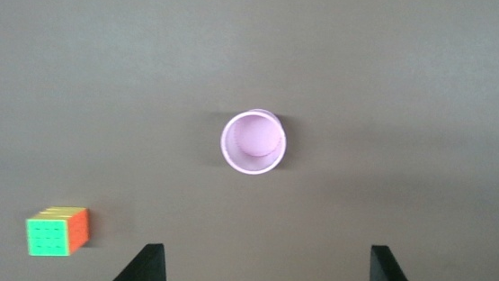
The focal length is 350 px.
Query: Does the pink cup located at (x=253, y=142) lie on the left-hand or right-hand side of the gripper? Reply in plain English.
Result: To grasp the pink cup located at (x=253, y=142), the jaws have to slide left.
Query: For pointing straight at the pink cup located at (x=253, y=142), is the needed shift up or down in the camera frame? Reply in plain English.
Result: To face the pink cup located at (x=253, y=142) head-on, the arm should shift in its camera frame up.
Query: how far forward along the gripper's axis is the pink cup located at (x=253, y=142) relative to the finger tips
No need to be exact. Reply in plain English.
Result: The approach depth from the fingertips to the pink cup located at (x=253, y=142) is about 16 inches.
